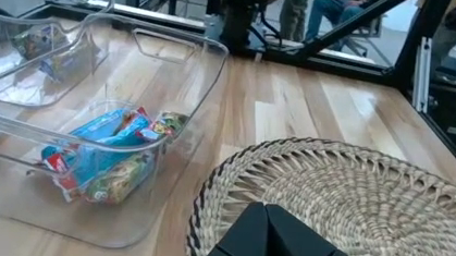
Question: I need to center on the round wicker tray at pixel column 395, row 217. Shift left or right?
Answer: right

Question: Along the gripper's pointing direction, would the round wicker tray at pixel column 395, row 217 lie beyond a 10 cm advance?
Answer: yes

